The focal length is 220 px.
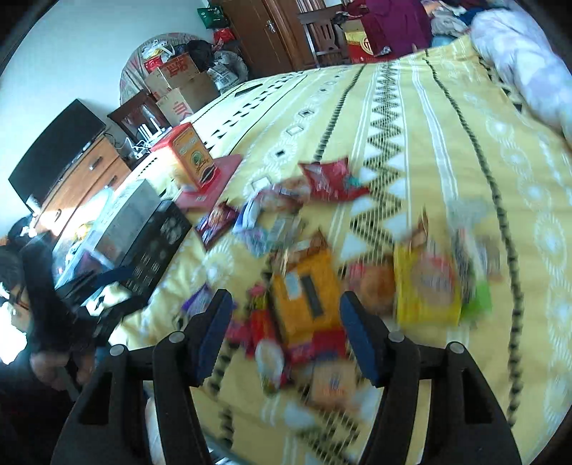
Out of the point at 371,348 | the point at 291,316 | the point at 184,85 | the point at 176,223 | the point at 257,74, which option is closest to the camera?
the point at 371,348

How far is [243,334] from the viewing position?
0.757 feet

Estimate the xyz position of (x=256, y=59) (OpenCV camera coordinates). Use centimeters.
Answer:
(-34.7, -212.2, 195.7)

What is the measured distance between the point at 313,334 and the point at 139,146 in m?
1.709

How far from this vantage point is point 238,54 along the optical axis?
193.6 cm

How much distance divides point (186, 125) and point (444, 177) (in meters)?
0.475

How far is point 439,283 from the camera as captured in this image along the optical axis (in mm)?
169

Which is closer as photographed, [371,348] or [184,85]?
[371,348]

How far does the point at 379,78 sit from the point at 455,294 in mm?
795

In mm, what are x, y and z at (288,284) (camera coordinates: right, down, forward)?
(3, 53, 248)

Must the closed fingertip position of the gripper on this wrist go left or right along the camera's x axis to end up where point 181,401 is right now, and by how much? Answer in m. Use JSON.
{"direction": "left", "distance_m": 0.031}

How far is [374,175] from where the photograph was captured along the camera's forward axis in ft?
1.088

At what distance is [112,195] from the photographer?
1.284ft

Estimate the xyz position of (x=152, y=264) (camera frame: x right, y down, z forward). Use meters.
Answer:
(-0.231, 0.046, 0.329)

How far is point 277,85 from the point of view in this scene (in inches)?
33.17

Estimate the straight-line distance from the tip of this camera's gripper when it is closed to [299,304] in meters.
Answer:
0.106

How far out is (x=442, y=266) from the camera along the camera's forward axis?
0.183 metres

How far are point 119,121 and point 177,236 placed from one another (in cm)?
170.9

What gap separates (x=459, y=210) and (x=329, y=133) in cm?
32.8

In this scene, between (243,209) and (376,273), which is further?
(243,209)

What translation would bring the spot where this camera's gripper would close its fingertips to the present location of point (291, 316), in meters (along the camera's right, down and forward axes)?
(0.006, 0.047, 0.094)

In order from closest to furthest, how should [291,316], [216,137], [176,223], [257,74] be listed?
[291,316]
[176,223]
[216,137]
[257,74]

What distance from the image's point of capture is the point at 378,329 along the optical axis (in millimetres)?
79

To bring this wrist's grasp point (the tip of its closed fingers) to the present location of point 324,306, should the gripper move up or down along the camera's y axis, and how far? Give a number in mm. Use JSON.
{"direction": "down", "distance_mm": 34}

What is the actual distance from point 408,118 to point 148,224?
0.581 m

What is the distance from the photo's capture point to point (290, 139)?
0.479m
